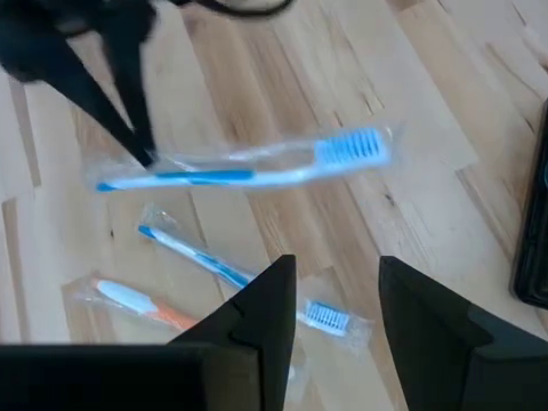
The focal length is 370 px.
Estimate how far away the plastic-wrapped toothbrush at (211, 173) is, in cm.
31.9
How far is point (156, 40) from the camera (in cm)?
35.9
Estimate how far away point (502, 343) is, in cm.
5.9
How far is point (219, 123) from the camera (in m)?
0.324
